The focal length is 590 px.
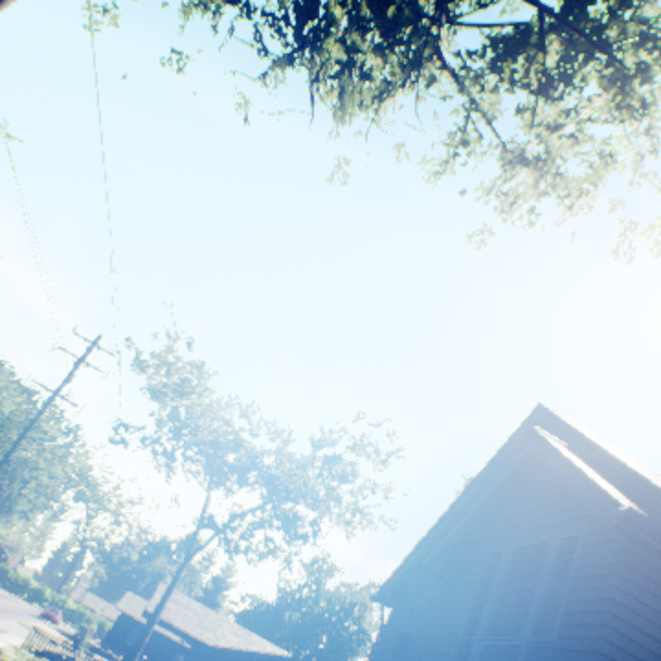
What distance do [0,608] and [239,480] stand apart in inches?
1030

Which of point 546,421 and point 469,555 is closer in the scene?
point 469,555

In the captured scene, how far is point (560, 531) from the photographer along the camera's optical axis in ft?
28.4

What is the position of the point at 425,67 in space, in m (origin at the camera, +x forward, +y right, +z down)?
(12.88, 1.82, -5.03)

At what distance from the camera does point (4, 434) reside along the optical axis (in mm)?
66733

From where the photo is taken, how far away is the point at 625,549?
728 centimetres

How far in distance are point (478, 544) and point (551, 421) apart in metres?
3.52

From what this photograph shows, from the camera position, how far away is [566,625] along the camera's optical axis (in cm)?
726

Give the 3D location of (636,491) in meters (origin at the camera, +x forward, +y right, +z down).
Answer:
(8.95, 4.64, 2.54)

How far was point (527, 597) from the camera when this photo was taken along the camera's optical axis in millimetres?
16622

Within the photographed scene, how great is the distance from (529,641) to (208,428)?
26.1 m

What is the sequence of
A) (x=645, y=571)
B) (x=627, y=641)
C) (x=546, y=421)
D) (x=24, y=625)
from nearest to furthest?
(x=627, y=641) → (x=645, y=571) → (x=546, y=421) → (x=24, y=625)

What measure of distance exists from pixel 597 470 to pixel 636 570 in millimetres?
2394

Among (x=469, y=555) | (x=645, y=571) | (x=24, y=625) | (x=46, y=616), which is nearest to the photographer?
(x=645, y=571)

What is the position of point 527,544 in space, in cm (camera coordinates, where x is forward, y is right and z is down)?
(922, 317, 352)

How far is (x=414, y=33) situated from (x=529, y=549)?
9.18 meters

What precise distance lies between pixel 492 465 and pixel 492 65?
837 cm

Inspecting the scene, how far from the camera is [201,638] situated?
31751 millimetres

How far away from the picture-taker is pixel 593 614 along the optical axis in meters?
6.97

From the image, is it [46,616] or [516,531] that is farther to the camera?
[46,616]

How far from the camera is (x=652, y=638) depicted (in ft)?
22.4

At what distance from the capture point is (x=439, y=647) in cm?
961
